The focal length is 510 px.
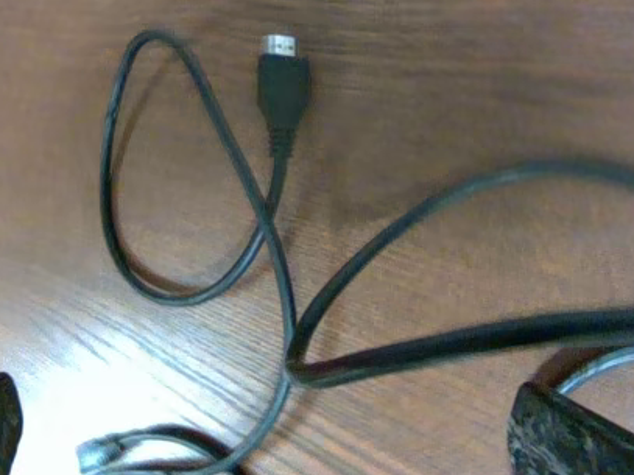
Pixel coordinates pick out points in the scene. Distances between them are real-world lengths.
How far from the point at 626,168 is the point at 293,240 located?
0.12m

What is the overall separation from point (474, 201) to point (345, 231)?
0.05 metres

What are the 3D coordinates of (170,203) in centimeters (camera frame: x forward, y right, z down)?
(25.7, -7.6, -1.8)

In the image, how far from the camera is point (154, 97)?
26.6cm

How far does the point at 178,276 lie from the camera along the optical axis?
252 mm

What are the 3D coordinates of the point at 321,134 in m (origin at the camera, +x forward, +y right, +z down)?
(0.216, 0.001, -0.044)

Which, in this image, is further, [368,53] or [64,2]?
[64,2]

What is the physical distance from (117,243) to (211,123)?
88mm

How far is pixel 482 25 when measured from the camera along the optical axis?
7.37 inches

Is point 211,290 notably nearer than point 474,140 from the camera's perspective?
No

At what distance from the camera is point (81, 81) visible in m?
0.30

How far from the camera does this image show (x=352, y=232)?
0.21 meters

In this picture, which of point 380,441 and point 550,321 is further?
point 380,441

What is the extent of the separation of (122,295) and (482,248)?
0.19 meters

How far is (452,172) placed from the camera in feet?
0.62

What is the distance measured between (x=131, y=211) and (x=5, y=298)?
0.14 m

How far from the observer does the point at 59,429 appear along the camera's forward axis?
293mm

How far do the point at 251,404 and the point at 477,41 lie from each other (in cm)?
17.6

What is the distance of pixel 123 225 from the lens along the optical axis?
0.27 m

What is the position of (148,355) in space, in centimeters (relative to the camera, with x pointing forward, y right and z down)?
(26.0, -8.9, 6.2)

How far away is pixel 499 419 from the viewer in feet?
0.59

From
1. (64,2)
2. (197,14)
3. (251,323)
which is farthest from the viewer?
(64,2)

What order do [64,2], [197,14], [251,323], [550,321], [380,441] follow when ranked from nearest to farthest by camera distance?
[550,321] → [380,441] → [251,323] → [197,14] → [64,2]
